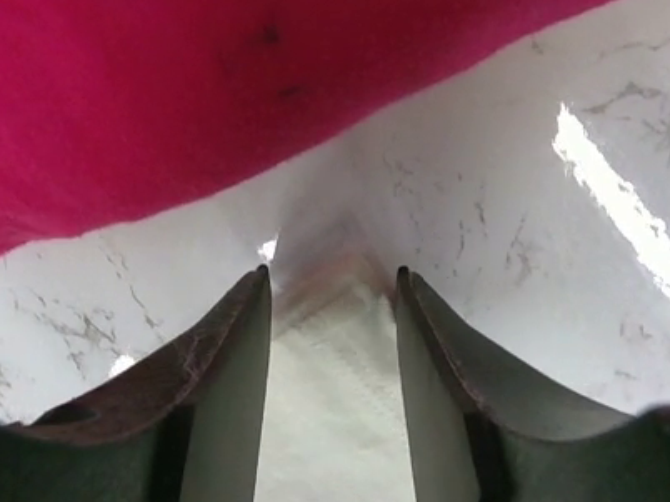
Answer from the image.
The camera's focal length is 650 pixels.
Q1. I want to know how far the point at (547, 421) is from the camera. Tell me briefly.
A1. The point at (547, 421) sits about 7.0 cm away.

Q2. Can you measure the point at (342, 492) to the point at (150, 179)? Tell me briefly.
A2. That's roughly 11.3 cm.

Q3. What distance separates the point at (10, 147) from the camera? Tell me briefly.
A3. Maybe 9.9 cm.

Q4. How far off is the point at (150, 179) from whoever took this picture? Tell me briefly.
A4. I'd say 10.0 cm.

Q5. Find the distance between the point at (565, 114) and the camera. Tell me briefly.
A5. I'd say 13.4 cm.

